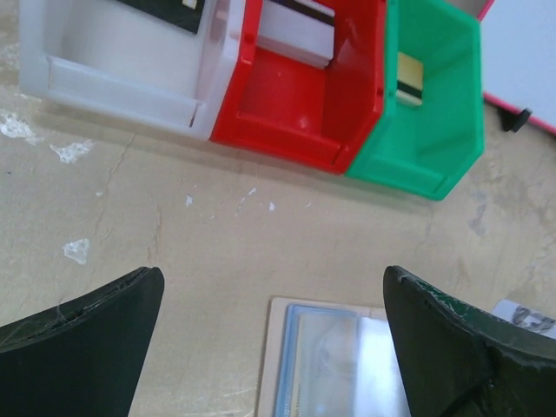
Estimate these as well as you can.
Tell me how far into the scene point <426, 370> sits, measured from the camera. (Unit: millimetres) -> 101 millimetres
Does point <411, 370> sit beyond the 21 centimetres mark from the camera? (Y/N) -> N
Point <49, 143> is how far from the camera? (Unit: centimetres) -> 26.2 centimetres
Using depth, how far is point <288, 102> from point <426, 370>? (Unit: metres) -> 0.287 metres
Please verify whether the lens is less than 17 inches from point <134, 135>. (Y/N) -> Y
